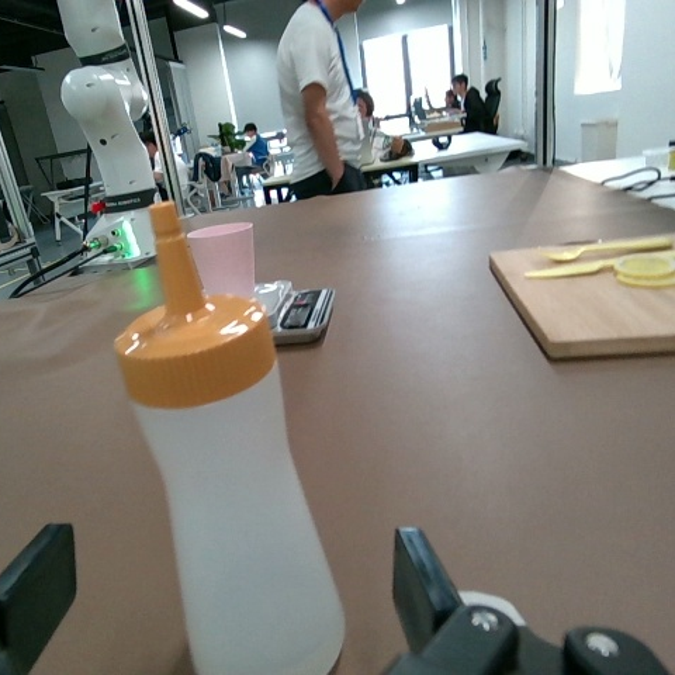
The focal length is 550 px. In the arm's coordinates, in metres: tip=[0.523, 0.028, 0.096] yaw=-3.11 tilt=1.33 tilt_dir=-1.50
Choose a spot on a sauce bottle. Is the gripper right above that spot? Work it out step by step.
Sauce bottle: at (222, 492)
Where the gripper would land: below the image
Error right in the image ~ -0.006 m
Error up in the image ~ 0.022 m
Image right, in the arm's axes = (cos(yaw), sin(yaw)) = (cos(-3.11), sin(-3.11)) = (-1.000, -0.032)
Image up, in the arm's axes = (-sin(yaw), cos(yaw)) = (0.032, -1.000)
Move = error right * image right + error up * image up = -0.006 * (-1.000, -0.032) + 0.022 * (0.032, -1.000) = (0.007, -0.022) m
Target = tip + move = (0.523, 0.028) + (0.007, -0.022) = (0.530, 0.006) m
Length of the move = sqrt(0.007**2 + (-0.022)**2) = 0.023 m
Lined up (within 0.02 m)? 0.023 >= 0.02, so no
